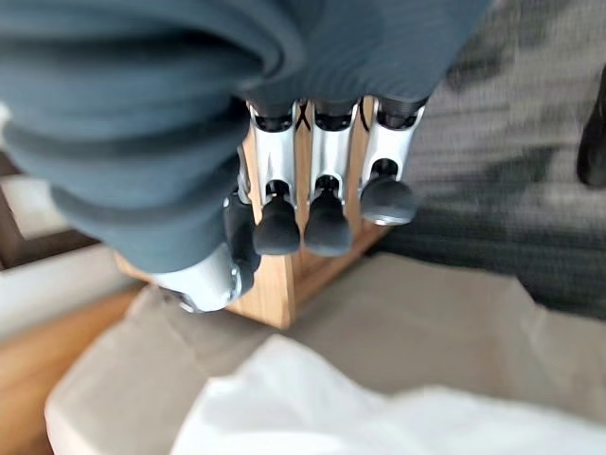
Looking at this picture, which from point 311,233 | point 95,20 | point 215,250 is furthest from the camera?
point 311,233

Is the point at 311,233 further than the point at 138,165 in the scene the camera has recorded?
Yes

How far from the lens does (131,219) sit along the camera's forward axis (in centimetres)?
6.3

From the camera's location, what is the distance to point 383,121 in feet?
0.361

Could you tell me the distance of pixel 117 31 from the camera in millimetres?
40

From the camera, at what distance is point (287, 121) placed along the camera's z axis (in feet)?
0.387

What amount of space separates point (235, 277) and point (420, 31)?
87mm

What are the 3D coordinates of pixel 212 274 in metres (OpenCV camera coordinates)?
(-0.024, 0.010, 0.095)

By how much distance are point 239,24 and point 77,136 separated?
31mm

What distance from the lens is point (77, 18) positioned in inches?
1.48

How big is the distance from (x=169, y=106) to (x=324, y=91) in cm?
4.1

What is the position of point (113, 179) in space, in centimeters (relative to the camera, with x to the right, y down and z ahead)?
(-3.1, -1.1, 5.2)

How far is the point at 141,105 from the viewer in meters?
0.047

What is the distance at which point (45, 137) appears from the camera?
0.163ft

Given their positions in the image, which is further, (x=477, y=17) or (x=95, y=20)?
(x=477, y=17)

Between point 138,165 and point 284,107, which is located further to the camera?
point 284,107

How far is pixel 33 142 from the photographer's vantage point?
5.1cm

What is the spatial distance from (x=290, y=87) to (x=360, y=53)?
1.7cm

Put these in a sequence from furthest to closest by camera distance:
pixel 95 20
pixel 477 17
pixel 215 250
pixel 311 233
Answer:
pixel 311 233 → pixel 215 250 → pixel 477 17 → pixel 95 20

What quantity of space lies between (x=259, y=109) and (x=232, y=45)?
2.36 inches

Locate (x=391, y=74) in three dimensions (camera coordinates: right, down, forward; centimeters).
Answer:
(2.4, -3.9, 7.0)

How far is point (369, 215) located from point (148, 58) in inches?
3.70

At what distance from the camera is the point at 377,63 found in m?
0.067
